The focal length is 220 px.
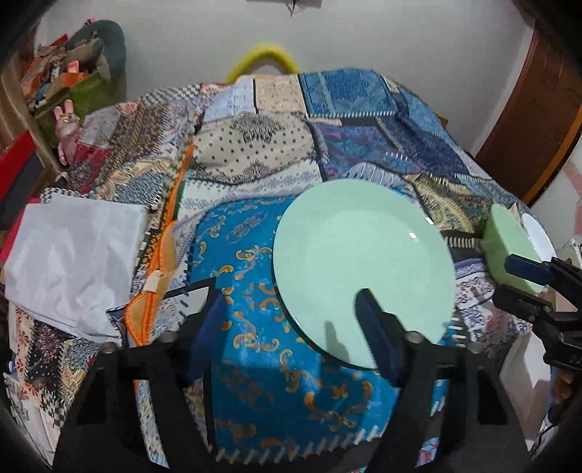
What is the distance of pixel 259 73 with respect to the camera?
1.066 m

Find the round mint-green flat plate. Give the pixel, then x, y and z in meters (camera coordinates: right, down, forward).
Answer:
(364, 266), at (0.064, 0.027, 0.190)

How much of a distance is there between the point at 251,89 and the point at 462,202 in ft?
1.862

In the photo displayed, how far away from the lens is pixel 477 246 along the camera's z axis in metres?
0.216

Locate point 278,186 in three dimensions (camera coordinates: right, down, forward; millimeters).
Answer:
(-18, -66, 294)

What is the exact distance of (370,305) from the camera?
0.095 metres

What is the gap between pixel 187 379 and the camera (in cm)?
6.1

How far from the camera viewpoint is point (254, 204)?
224mm

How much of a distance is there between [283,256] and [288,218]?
0.036 m

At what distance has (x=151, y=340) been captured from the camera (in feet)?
0.556

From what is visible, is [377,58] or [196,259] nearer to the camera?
[196,259]

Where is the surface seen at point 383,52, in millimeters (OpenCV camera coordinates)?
(577, -1153, 971)

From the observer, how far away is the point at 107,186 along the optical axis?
34.0 centimetres

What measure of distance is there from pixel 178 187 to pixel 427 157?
47.9 centimetres

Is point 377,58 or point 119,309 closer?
point 119,309

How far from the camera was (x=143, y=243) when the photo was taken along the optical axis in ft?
1.015

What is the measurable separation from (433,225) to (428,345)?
7.29 inches

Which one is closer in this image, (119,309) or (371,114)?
(119,309)
